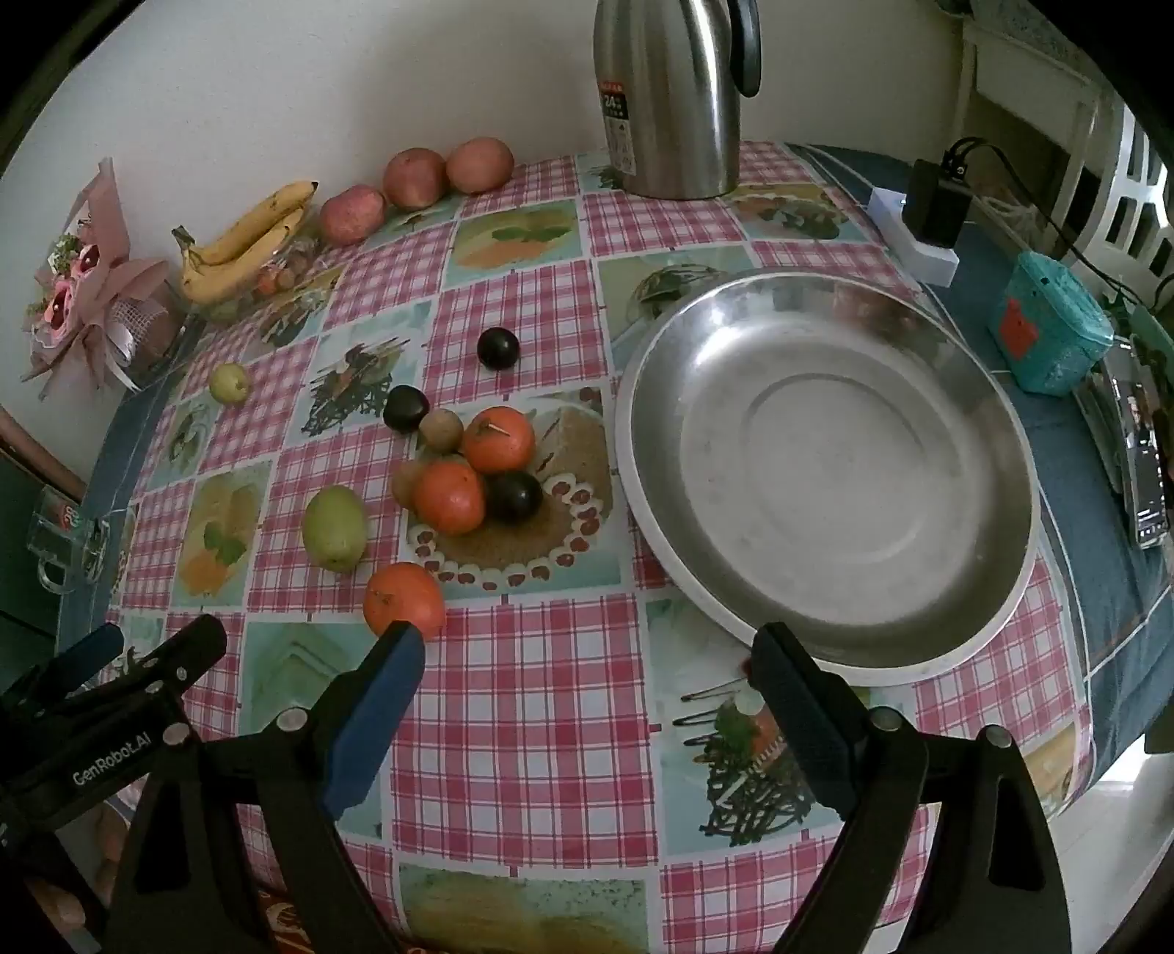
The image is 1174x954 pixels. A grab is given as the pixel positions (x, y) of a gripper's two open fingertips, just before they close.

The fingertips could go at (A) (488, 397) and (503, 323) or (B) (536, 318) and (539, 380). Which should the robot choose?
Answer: A

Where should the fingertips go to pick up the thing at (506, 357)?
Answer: [[468, 373], [528, 335]]

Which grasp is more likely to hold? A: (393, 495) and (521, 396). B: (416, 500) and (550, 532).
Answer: B

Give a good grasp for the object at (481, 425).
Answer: [[416, 535], [552, 427]]

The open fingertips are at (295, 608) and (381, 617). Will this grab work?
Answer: No

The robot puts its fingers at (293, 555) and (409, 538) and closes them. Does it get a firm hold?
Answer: Yes

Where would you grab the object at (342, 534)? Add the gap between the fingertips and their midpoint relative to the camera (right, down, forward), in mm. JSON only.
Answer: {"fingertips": [[320, 587], [376, 485]], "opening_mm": 67, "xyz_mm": [-134, 18, 227]}

